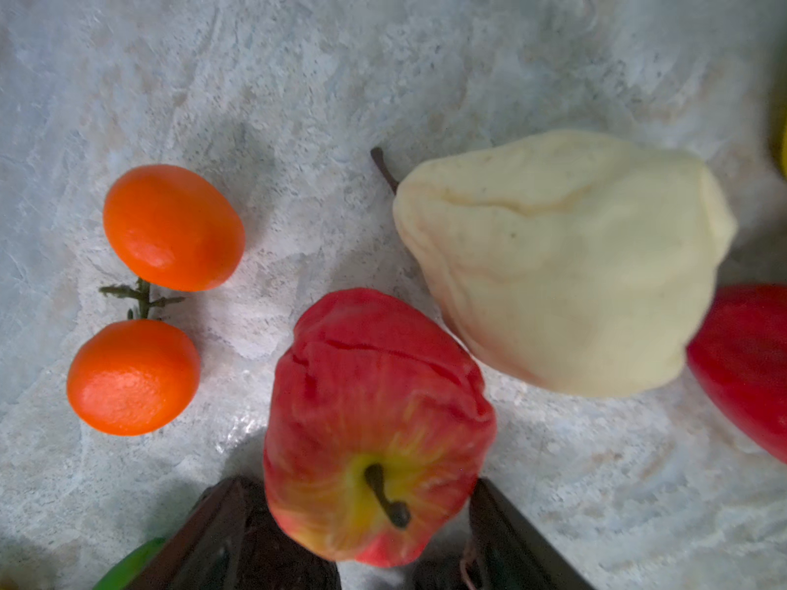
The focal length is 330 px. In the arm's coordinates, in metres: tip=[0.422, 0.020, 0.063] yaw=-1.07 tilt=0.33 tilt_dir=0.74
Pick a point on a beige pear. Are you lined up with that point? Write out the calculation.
Beige pear: at (566, 234)
Where the gripper would land: (356, 488)
Offset right in the picture ≈ 0.047 m
Offset up in the picture ≈ 0.067 m
Picture right, in the arm's axes = (cos(yaw), sin(yaw)) = (cos(-1.07), sin(-1.07)) = (0.480, -0.877)
Picture up, in the arm's axes = (-sin(yaw), cos(yaw)) = (0.877, 0.480)
Move = offset right × picture right + offset up × picture up = 0.047 × (0.480, -0.877) + 0.067 × (0.877, 0.480) = (0.081, -0.009) m
Target = tip + move = (0.422, 0.020) + (0.081, -0.009) = (0.503, 0.011) m
Distance to move = √(0.081² + (-0.009)²) = 0.081 m
Lined up (within 0.02 m)? 0.081 ≥ 0.02, so no
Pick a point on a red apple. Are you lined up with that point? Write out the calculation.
Red apple: at (383, 425)
Where the gripper would land: (356, 488)
Offset right in the picture ≈ 0.008 m
Offset up in the picture ≈ 0.024 m
Picture right, in the arm's axes = (cos(yaw), sin(yaw)) = (cos(-1.07), sin(-1.07)) = (0.480, -0.877)
Picture up, in the arm's axes = (-sin(yaw), cos(yaw)) = (0.877, 0.480)
Move = offset right × picture right + offset up × picture up = 0.008 × (0.480, -0.877) + 0.024 × (0.877, 0.480) = (0.025, 0.005) m
Target = tip + move = (0.422, 0.020) + (0.025, 0.005) = (0.447, 0.025) m
Distance to move = √(0.025² + 0.005²) = 0.025 m
Lined up (within 0.02 m)? 0.025 ≥ 0.02, so no
